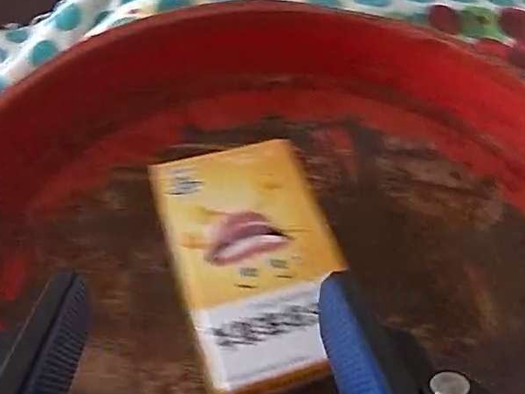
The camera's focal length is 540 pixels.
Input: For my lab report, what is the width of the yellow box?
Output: ~5.4 centimetres
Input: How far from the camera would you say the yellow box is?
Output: ~16.7 centimetres
